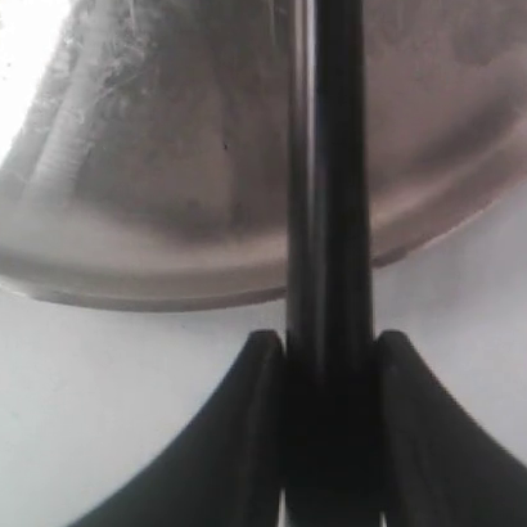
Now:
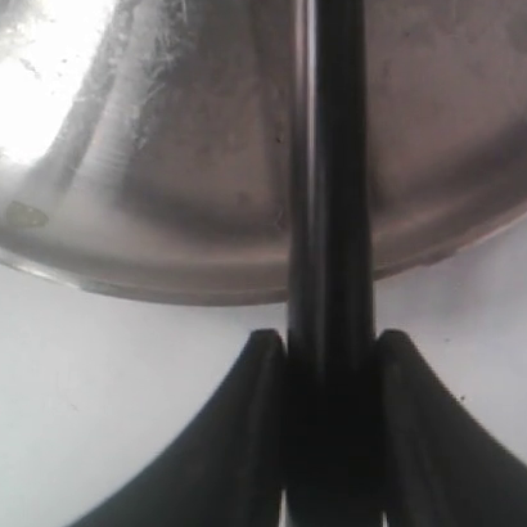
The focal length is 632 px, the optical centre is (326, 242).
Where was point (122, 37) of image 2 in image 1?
[69, 42]
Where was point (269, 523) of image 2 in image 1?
on the gripper
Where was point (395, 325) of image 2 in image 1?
hidden
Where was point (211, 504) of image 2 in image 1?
on the gripper
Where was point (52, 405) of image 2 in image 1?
[1, 413]
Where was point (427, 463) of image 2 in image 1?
on the gripper
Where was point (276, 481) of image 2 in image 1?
on the gripper
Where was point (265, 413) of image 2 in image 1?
on the gripper
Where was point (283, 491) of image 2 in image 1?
on the gripper
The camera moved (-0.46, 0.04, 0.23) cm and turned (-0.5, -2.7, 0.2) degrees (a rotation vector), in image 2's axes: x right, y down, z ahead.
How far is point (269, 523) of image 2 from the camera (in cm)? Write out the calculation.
Match in image 1: it moves with the camera, so can't triangulate
Estimated depth ≈ 10.1 cm
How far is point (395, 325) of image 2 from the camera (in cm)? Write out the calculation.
Match in image 1: hidden, so can't triangulate
Estimated depth ≈ 17.7 cm
